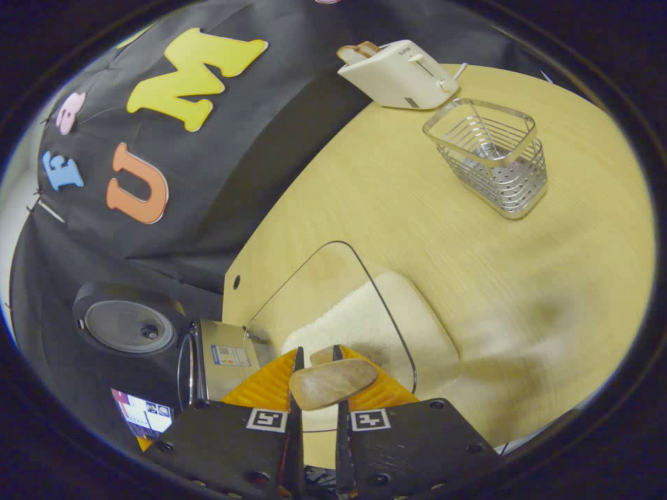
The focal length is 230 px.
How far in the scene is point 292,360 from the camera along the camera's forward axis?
11.5 cm

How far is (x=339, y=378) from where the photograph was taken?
0.288 feet

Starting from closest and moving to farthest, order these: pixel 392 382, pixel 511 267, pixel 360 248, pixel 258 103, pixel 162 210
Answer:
pixel 392 382 → pixel 511 267 → pixel 360 248 → pixel 258 103 → pixel 162 210

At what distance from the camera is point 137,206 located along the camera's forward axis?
58.8 cm

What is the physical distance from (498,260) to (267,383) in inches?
9.66

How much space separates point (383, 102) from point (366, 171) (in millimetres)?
223

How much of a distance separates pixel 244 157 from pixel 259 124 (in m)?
0.123

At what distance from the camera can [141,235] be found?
2.193 feet

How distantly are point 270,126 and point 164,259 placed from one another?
740 millimetres

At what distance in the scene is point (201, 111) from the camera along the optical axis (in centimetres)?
43.5

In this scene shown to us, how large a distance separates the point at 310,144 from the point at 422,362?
2.156 feet

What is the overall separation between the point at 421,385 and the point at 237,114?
2.393 feet

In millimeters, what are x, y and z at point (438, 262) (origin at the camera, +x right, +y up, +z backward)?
(126, -15, -255)

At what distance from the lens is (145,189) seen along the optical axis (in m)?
0.555

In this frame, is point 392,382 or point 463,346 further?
point 463,346

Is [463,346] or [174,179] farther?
[174,179]

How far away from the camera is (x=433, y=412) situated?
0.056m

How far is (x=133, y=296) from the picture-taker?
28.1 cm

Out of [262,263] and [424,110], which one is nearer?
[424,110]

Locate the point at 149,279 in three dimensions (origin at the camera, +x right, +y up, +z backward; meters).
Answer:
(-0.837, -0.129, -0.785)

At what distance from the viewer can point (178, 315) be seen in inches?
13.40

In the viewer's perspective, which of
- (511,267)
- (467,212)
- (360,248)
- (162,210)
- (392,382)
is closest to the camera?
(392,382)

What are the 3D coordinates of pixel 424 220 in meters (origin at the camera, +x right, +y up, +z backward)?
(0.123, 0.048, -0.293)
